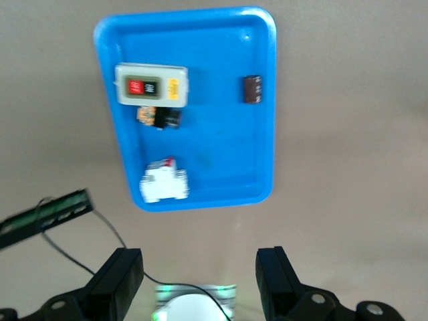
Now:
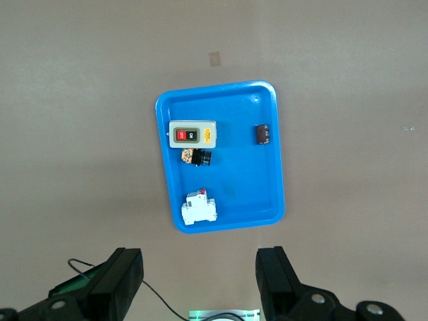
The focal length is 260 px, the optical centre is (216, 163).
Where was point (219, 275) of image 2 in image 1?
[189, 253]
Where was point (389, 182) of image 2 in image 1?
[402, 158]
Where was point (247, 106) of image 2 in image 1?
[234, 47]
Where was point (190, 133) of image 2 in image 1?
[149, 84]
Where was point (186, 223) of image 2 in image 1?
[147, 201]
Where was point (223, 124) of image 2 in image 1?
[197, 70]
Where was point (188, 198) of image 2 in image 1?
[149, 171]
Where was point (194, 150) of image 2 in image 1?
[155, 108]
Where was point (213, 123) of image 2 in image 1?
[183, 70]
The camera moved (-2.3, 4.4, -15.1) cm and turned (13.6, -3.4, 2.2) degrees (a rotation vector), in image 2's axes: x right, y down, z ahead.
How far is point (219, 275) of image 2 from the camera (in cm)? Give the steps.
Match in image 1: (189, 253)
Lens distortion: small
With the camera's turn undone = (189, 253) rotated by (-13.6, 3.4, -2.2) degrees = (207, 330)
Parallax in y = 330 - 275 = 55 px
Pixels from centre = 330 - 163 = 167 px
Depth = (focal length * move down - pixels from centre * move ahead) / parallax = (260 * 4.4 - 167 * (-15.1)) / 55 = (1144 - (-2521.7)) / 55 = 3665.7 / 55 = 66.6 cm
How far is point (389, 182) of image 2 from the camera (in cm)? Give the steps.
Match in image 1: (402, 158)
Lens distortion: small
With the camera's turn undone = (402, 158) rotated by (-13.6, 3.4, -2.2) degrees = (432, 214)
Parallax in x = 432 - 389 = 43 px
Pixels from centre = 432 - 216 = 216 px
Depth = (focal length * move right - pixels from centre * move ahead) / parallax = (260 * (-2.3) - 216 * (-15.1)) / 43 = (-598 - (-3261.6)) / 43 = 2663.6 / 43 = 61.9 cm
